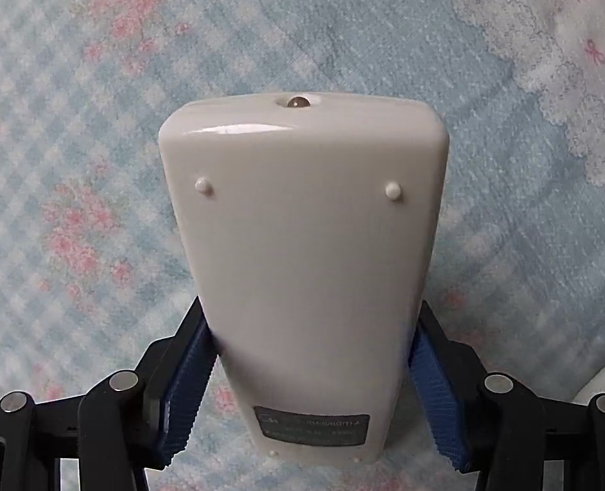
Along the camera's viewing axis, the checked bedsheet at (11, 84) is 6.0 inches out.
As the crow flies, the remote control at (306, 263) to the checked bedsheet at (11, 84) is 7.4 inches.
Seen from the camera, the remote control at (306, 263) lies at a depth of 3.3 inches.
Along the camera's viewing axis, pixel (151, 375) is 3.1 inches out.
The range from the camera to pixel (537, 37) is 5.9 inches.
The distance from pixel (151, 375) to pixel (2, 242) is 6.0 inches.
The camera's distance to pixel (541, 97) comes out to 6.1 inches.
Taking depth into account, pixel (280, 43) and pixel (386, 460) are 8.0 inches apart.
